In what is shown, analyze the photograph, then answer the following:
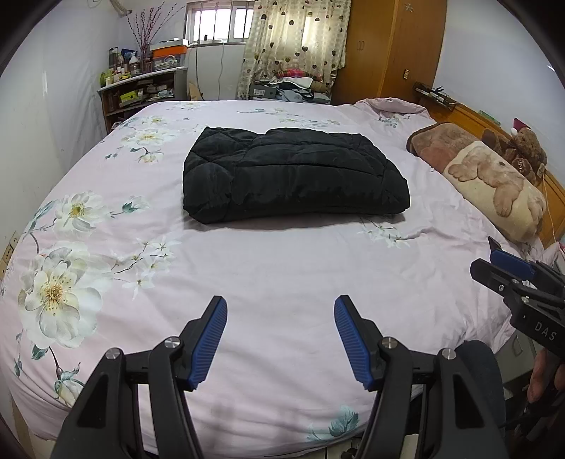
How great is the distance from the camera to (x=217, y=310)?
3.89 inches

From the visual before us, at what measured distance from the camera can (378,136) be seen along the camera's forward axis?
0.868 m

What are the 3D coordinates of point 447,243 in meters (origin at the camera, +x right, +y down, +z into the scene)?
(0.416, 0.001, 0.419)

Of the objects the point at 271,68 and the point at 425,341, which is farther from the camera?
the point at 271,68

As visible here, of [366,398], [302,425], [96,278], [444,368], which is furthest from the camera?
[96,278]

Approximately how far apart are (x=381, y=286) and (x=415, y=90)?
1.728 meters

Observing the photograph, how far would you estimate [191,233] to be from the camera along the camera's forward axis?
0.345 m

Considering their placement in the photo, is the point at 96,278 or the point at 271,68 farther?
the point at 271,68

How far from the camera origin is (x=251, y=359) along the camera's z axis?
0.744 feet

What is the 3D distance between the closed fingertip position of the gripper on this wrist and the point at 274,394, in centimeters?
15.3

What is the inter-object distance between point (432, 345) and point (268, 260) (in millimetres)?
297

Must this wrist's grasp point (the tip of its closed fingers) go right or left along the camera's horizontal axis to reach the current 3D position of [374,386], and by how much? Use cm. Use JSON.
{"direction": "right", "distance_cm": 3.5}

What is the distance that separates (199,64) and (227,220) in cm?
195.8

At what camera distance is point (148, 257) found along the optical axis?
11.74 inches

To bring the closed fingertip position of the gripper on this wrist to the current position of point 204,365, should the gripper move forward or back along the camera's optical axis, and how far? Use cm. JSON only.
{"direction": "back", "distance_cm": 5.6}

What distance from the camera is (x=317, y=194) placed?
1.205 feet

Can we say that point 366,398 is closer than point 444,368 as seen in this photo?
No

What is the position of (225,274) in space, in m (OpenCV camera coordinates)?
(-0.075, 0.045, 0.302)

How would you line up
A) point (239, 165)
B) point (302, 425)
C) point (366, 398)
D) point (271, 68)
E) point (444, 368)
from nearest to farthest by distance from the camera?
1. point (444, 368)
2. point (302, 425)
3. point (366, 398)
4. point (239, 165)
5. point (271, 68)

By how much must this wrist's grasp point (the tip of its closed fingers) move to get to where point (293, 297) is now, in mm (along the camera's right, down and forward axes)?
(20, 39, 162)

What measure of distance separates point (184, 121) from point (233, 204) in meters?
0.638

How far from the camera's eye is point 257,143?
413mm

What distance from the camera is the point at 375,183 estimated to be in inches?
16.17

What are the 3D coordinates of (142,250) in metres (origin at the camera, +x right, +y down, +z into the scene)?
(-0.220, 0.012, 0.305)

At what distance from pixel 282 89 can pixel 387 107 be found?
881 millimetres

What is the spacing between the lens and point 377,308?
11.52 inches

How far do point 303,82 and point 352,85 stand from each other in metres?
0.430
